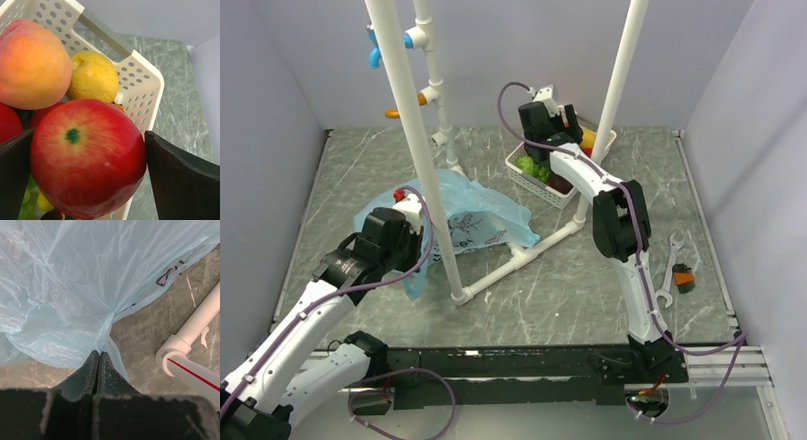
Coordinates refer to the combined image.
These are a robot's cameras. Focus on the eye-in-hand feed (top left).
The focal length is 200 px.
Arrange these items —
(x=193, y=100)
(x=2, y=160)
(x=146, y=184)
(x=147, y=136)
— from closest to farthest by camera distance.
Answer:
(x=2, y=160) → (x=147, y=136) → (x=146, y=184) → (x=193, y=100)

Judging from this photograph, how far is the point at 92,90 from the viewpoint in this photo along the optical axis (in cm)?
23.9

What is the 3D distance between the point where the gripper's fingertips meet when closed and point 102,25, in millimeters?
153

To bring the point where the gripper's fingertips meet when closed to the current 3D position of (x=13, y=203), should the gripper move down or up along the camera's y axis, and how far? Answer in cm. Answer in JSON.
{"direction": "down", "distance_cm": 3.4}

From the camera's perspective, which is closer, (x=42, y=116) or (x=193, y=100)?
(x=42, y=116)

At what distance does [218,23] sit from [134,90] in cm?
25.9

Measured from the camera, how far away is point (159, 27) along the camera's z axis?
38.7 cm

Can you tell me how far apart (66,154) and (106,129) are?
2.5 cm

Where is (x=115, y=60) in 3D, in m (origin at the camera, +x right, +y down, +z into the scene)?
(0.007, -0.072, 0.291)

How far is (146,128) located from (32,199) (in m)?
0.153

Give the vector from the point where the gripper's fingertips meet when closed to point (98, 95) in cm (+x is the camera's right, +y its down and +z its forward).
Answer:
(0.1, -3.6, 9.5)

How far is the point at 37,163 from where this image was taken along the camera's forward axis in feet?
0.354

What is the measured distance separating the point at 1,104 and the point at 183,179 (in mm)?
140

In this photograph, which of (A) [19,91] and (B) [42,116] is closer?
(A) [19,91]

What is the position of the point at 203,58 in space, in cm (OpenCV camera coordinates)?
(23.3, -13.0, 51.2)

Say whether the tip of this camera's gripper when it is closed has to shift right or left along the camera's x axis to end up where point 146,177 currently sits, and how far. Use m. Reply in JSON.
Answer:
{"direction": "right", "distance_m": 0.078}

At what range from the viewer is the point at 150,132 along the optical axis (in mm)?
139

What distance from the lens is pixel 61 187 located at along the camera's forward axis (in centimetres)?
9.9

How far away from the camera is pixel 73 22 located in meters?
0.241

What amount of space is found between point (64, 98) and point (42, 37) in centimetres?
10.4

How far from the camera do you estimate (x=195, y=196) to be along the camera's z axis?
0.073 metres

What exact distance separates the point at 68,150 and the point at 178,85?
38.8 cm

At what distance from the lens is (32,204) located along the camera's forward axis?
18.4cm

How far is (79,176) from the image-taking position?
9.7 cm

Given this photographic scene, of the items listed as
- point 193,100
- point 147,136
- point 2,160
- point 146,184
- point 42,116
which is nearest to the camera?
point 2,160

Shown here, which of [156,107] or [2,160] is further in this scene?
[156,107]

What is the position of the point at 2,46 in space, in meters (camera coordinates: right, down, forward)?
(-0.079, -0.046, 0.140)
